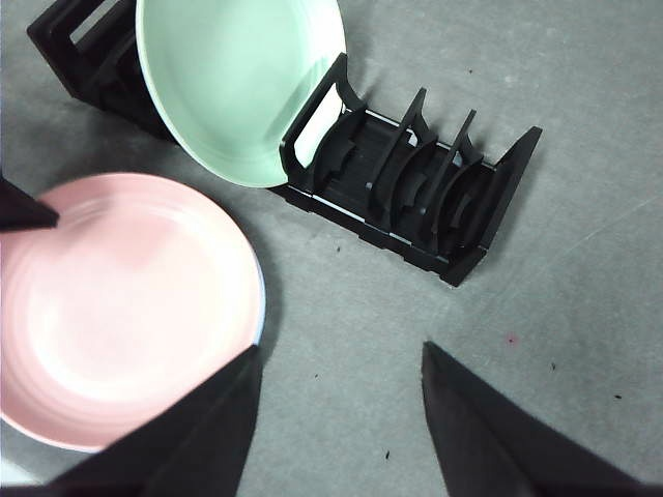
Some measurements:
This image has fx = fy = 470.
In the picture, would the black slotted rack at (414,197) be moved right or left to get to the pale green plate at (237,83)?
left

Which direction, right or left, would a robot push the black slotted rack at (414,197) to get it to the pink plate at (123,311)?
left

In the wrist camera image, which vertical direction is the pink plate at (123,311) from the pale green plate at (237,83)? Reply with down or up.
down

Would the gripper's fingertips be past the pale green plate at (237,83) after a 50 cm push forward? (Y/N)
Y

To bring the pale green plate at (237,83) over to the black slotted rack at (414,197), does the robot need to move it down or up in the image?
down

